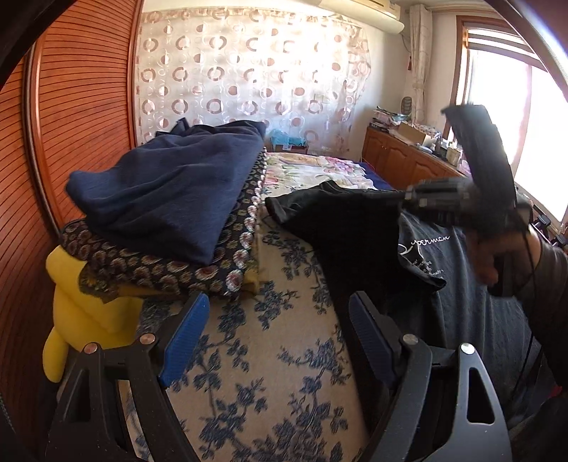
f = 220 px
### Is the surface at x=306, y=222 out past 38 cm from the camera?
no

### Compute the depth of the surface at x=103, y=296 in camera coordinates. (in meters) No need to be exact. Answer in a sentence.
The range from the camera to the surface at x=103, y=296 is 0.15 m.

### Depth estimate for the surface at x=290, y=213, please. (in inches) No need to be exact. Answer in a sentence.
The camera sees the surface at x=290, y=213 at a depth of 11 in.

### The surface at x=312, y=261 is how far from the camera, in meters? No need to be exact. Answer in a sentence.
The camera sees the surface at x=312, y=261 at a depth of 0.24 m.

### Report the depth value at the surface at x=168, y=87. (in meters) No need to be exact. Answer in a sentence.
The z-distance from the camera to the surface at x=168, y=87 is 1.33 m.

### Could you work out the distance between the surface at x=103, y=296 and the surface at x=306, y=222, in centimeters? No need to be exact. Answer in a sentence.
The segment joining the surface at x=103, y=296 and the surface at x=306, y=222 has a length of 24 cm.

